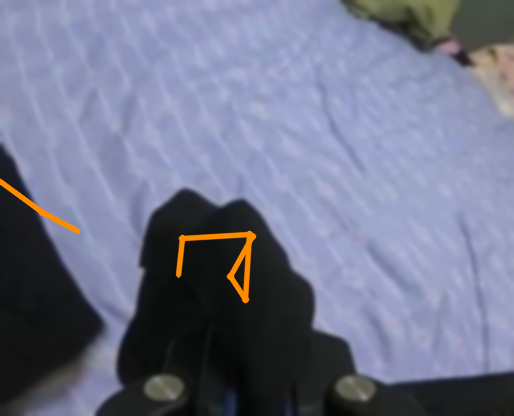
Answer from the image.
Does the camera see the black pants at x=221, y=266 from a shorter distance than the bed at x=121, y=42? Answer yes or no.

yes

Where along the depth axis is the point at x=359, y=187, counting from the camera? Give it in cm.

78.9 cm

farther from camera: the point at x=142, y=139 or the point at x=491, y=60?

the point at x=491, y=60

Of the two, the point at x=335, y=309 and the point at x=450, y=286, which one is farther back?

the point at x=450, y=286

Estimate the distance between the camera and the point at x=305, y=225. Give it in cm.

69.1 cm

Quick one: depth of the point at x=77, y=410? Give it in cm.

43.4 cm

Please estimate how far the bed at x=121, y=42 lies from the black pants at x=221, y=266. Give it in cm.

75.6 cm

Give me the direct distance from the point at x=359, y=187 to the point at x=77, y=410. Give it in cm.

54.5 cm

